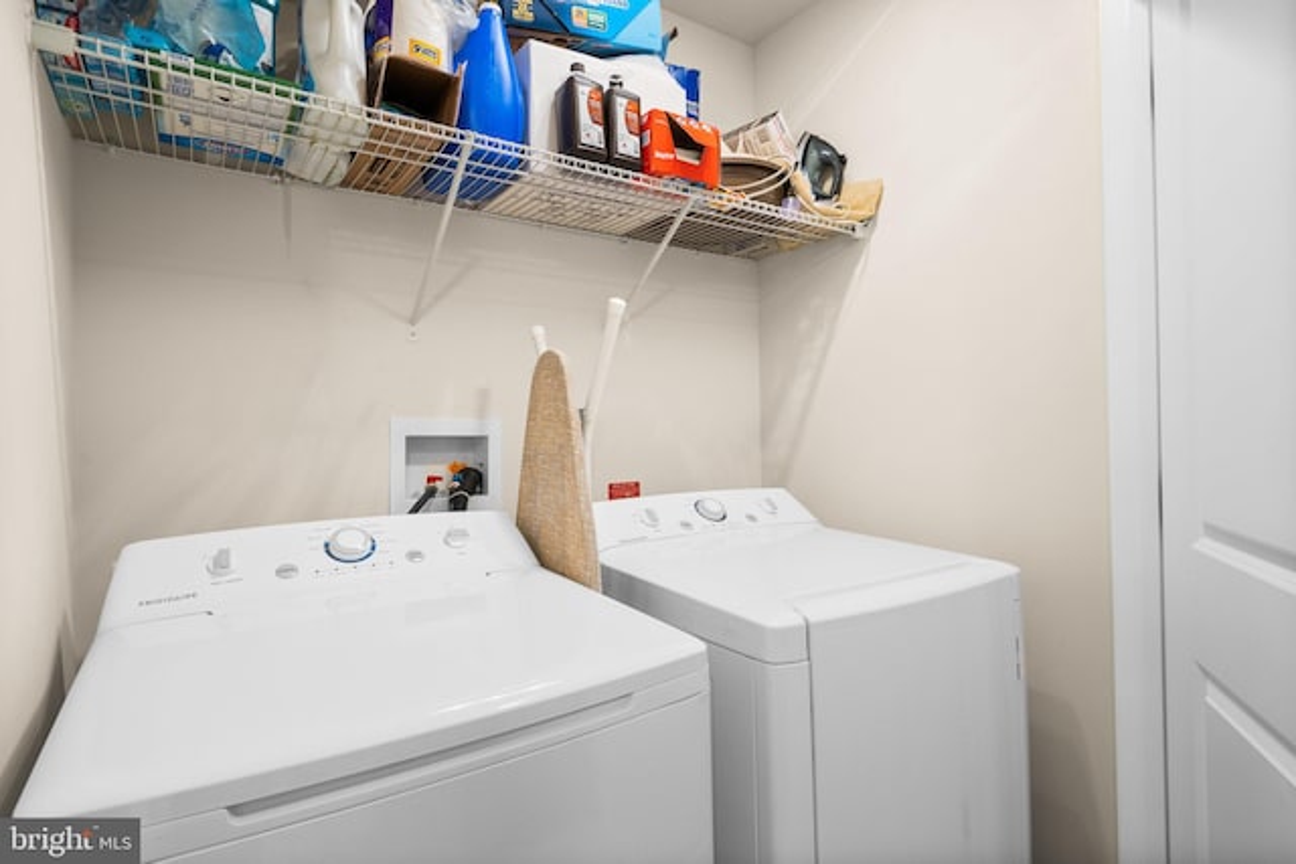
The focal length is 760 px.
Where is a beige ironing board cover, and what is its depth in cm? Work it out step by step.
Position in the image: (555, 478)
Opposite edges: (543, 353), (568, 577)
Size in pixels = √((568 - 543)² + (577 - 353)²) = 225 px
Physical size ≈ 41.7 cm
Depth = focal length · physical size / size in pixels = 760 · 41.7 / 225 = 140.9 cm
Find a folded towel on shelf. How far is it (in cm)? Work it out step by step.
Position in the image: (845, 203)
Opposite edges: (796, 195), (879, 203)
Size in pixels = √((879 - 796)² + (203 - 195)²) = 83 px
Physical size ≈ 20.3 cm
Depth = focal length · physical size / size in pixels = 760 · 20.3 / 83 = 185.9 cm
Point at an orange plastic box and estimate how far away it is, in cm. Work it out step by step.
Position in the image: (681, 148)
Opposite edges: (644, 128), (719, 168)
Size in pixels = √((719 - 644)² + (168 - 128)²) = 85 px
Physical size ≈ 17.5 cm
Depth = focal length · physical size / size in pixels = 760 · 17.5 / 85 = 156.5 cm
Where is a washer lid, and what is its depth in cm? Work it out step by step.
Position in the image: (335, 688)
Opposite edges: (43, 755), (693, 640)
Size in pixels = √((693 - 43)² + (755 - 640)²) = 660 px
Physical size ≈ 77.1 cm
Depth = focal length · physical size / size in pixels = 760 · 77.1 / 660 = 88.8 cm
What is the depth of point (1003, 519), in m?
1.601
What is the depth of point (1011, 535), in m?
1.589
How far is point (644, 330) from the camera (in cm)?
202.5
